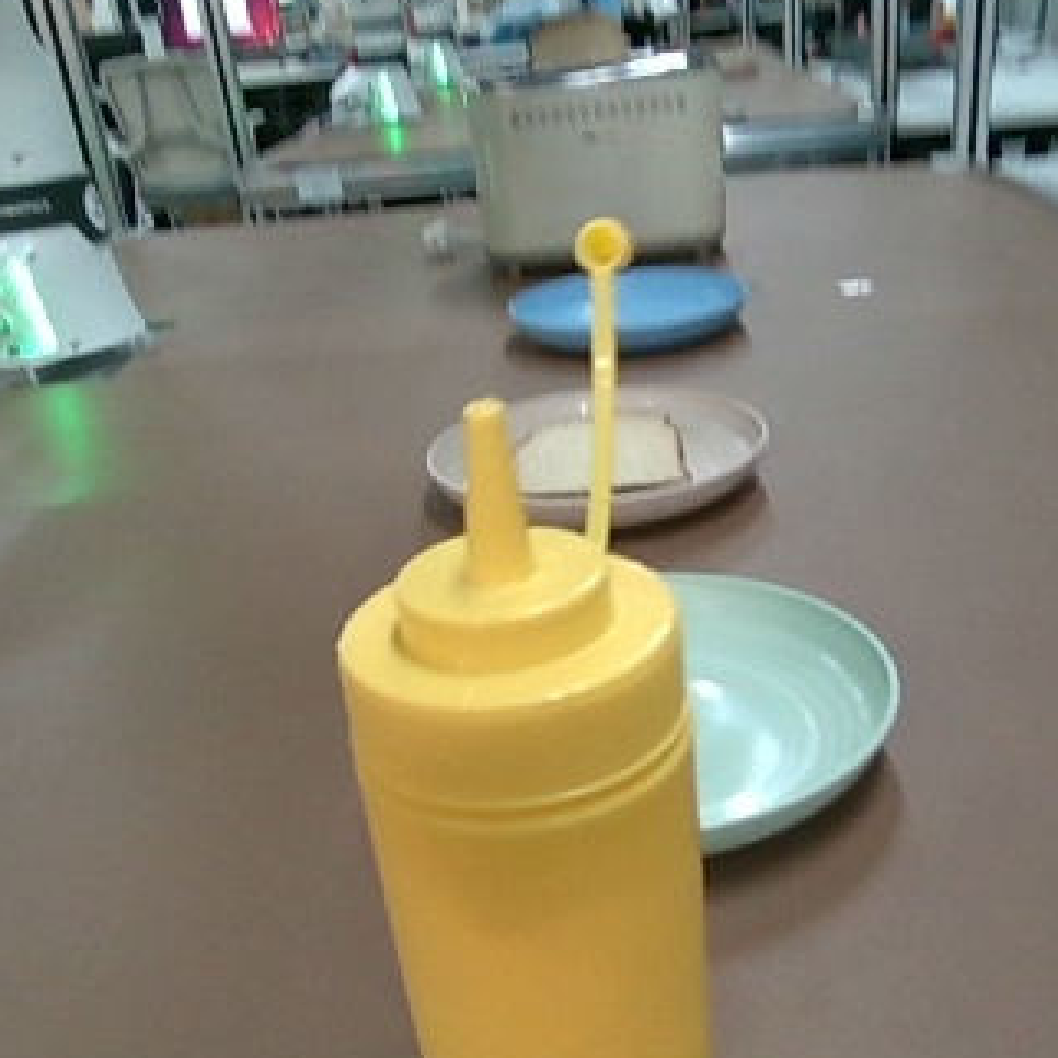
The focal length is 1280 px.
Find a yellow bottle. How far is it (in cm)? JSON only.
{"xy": [530, 911], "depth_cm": 22.3}
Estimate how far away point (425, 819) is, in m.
0.216
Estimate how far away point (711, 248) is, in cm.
129.3
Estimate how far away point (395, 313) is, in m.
1.178
